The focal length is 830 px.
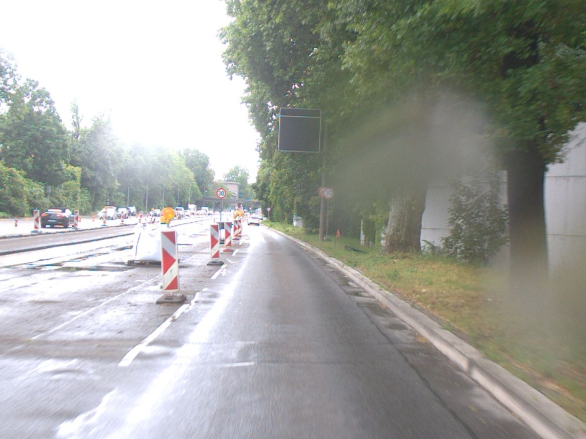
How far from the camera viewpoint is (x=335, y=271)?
2312cm

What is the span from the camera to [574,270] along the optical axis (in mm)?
19125

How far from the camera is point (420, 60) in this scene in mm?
12761

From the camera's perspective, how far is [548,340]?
9.16m

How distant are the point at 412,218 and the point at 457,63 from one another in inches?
580

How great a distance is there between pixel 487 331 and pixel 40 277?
12.7 metres

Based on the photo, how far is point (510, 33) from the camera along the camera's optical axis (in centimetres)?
1205

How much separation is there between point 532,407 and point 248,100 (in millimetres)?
49078

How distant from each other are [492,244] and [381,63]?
12.4 m

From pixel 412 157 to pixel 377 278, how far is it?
923cm

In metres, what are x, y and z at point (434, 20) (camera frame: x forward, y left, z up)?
(12.40, -2.13, 2.86)

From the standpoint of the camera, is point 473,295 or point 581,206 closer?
point 473,295

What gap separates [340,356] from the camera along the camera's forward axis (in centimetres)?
907

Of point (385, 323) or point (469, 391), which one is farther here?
point (385, 323)

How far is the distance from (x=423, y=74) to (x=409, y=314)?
3547 mm

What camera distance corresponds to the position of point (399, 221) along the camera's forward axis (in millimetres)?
26885

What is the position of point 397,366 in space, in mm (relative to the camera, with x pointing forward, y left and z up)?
(8615, -1094, -1457)

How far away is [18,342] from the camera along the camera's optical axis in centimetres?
985

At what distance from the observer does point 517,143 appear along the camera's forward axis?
39.0 ft

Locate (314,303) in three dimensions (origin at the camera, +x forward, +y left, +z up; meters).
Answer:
(14.65, -0.39, -1.42)

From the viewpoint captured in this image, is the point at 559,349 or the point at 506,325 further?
the point at 506,325

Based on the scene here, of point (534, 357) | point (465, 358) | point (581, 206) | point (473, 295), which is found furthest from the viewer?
point (581, 206)

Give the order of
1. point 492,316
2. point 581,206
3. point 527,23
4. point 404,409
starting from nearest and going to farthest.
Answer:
1. point 404,409
2. point 492,316
3. point 527,23
4. point 581,206
